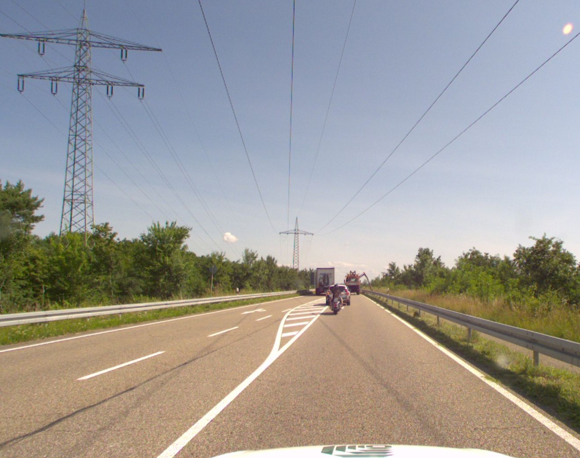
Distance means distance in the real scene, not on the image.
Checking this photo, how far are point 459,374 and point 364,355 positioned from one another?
8.47 feet

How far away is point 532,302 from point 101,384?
14.5 metres

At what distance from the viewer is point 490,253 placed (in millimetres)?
47006

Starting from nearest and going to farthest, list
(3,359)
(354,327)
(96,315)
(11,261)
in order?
(3,359)
(354,327)
(96,315)
(11,261)

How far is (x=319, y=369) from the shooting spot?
24.7 feet

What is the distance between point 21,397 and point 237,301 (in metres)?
27.0

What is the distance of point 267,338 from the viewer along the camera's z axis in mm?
12325

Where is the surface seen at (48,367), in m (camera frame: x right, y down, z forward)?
(-4.57, 2.68, 8.79)

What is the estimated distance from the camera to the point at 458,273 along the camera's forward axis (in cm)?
3371

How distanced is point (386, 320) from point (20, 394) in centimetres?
1336

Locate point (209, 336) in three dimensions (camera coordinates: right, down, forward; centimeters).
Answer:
(-233, 322, 1310)

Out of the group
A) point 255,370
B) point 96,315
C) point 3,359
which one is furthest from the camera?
point 96,315

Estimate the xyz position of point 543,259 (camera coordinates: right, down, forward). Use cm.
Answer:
(1913, 217, 3008)

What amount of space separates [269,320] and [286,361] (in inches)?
417

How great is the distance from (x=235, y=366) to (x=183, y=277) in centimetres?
2489

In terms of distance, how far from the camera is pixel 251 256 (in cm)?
5611

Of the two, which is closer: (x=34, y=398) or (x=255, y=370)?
(x=34, y=398)

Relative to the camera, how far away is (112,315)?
1760cm

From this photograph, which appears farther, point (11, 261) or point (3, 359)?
point (11, 261)

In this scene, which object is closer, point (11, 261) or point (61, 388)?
point (61, 388)

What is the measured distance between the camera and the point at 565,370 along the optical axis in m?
6.68

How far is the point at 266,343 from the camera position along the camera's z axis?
37.4 ft

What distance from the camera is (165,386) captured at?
6731 millimetres
